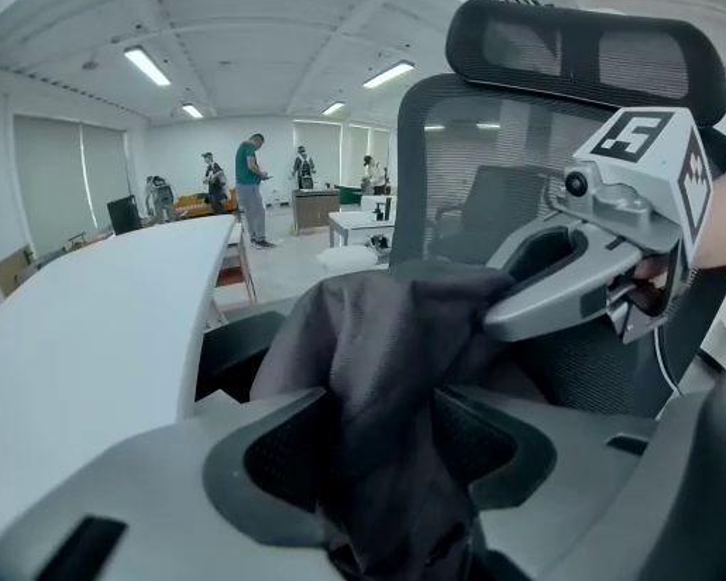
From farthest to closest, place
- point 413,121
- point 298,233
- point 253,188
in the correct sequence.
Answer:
1. point 298,233
2. point 253,188
3. point 413,121

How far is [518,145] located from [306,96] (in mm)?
5355

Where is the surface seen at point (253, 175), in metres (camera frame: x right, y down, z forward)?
(-1.478, -1.514, 2.469)

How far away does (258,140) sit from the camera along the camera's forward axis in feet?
7.855

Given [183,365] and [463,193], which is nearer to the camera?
[183,365]

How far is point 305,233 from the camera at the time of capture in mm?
3531

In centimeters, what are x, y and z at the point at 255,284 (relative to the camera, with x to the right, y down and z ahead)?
(-111.2, -6.2, 210.1)

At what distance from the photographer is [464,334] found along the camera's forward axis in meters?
0.114

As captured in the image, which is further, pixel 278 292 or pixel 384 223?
pixel 278 292

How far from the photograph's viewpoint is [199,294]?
169mm

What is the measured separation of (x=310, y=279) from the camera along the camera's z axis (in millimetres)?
2204

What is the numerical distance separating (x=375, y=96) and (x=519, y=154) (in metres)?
5.249

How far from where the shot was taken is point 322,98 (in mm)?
3676

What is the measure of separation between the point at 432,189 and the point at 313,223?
3.513 meters

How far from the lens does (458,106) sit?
22.3 cm

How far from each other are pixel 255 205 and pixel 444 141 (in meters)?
3.071

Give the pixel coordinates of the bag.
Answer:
(389, 392)

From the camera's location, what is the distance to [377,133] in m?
5.013
